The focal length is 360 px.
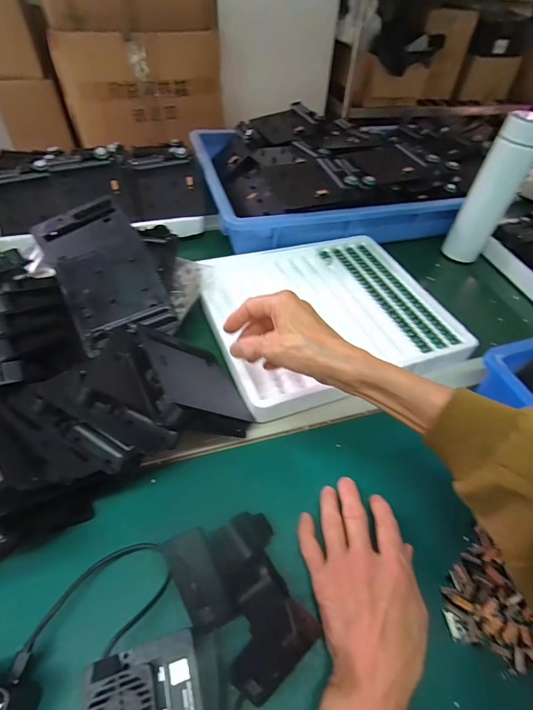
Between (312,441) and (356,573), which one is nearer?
(356,573)

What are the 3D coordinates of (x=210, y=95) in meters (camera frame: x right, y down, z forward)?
(-0.261, -1.213, 1.724)

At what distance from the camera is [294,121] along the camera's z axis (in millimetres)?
787

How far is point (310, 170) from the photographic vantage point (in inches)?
24.61

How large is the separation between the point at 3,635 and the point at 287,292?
35.1cm

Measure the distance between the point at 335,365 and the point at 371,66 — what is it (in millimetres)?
2052

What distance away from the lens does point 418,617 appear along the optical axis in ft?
0.854

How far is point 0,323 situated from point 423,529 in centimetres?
43.9

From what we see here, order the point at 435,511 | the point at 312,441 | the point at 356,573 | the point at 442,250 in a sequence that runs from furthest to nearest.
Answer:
the point at 442,250, the point at 312,441, the point at 435,511, the point at 356,573

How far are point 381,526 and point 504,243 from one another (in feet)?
1.997

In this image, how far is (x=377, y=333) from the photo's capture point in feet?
1.605

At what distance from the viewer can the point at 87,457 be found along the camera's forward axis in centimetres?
27.8

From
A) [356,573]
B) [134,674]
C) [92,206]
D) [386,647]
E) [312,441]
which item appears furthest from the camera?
[92,206]

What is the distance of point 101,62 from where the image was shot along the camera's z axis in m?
1.450

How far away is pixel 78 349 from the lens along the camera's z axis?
424mm

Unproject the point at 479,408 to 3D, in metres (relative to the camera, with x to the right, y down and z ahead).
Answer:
(0.140, 0.035, 0.230)

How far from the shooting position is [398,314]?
0.518 metres

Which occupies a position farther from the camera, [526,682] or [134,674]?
[526,682]

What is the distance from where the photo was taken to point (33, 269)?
1.566ft

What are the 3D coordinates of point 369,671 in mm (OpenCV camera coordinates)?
(71, 218, 238)

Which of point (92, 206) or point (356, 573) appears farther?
point (92, 206)

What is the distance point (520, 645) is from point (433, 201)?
63.7cm

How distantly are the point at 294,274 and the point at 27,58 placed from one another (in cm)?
181.7
